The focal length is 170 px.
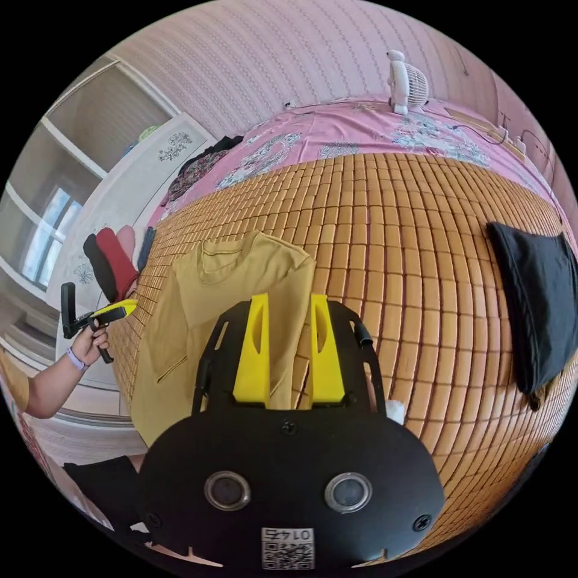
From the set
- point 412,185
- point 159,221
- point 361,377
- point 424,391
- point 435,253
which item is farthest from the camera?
point 159,221

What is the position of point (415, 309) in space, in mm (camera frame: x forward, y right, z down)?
(172, 153, 19)

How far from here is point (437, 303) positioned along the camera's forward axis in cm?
16.1

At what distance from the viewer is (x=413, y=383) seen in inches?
5.60

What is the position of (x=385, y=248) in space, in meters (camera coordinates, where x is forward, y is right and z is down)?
(0.214, 0.135, -0.064)

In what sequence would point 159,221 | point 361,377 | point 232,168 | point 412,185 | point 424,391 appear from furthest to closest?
point 159,221 > point 232,168 > point 412,185 > point 424,391 > point 361,377

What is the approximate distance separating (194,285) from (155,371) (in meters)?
0.25

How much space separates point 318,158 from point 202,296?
470 mm

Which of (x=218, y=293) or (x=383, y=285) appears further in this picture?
(x=218, y=293)

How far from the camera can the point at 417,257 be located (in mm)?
190

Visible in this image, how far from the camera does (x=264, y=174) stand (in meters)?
0.44

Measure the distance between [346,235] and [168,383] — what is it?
0.46m

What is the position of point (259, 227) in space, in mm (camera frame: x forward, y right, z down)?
(341, -67, -141)

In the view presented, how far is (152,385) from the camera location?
30.3 centimetres

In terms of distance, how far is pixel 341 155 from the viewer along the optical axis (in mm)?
348

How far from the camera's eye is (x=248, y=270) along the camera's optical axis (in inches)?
12.04

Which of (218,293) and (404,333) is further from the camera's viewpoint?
(218,293)

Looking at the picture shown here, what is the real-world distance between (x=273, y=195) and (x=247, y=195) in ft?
0.35

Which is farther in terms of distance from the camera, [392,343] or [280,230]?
[280,230]

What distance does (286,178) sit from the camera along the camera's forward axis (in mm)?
378

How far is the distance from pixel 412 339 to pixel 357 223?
19.0 cm

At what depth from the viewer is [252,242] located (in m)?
0.32

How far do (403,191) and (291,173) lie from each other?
286 millimetres
